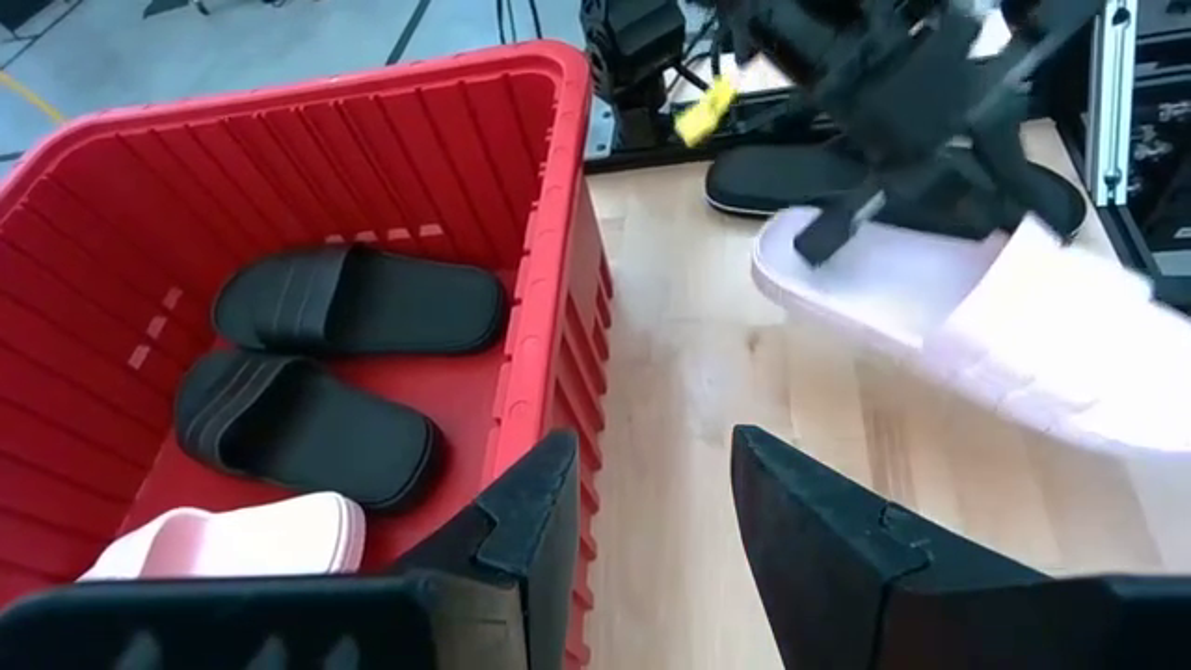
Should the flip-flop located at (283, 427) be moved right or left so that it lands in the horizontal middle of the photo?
Right
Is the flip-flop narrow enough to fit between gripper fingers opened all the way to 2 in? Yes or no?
No
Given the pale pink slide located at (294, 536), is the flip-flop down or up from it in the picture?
Up
